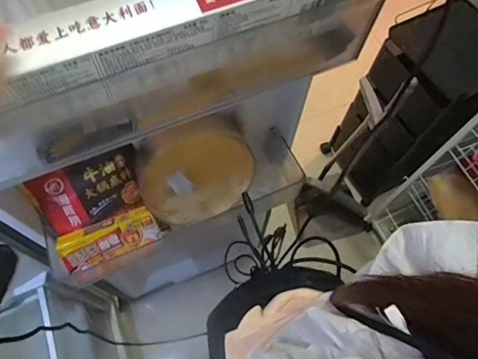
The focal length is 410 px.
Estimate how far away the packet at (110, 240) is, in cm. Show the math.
Edge pixels: (60, 259), (157, 221)
True size ≈ 15.9 cm
Size in the image = √((157 − 60)² + (259 − 221)²) = 104 px
Distance = focal length × true size / size in the image = 410 × 15.9 / 104 = 62.7 cm
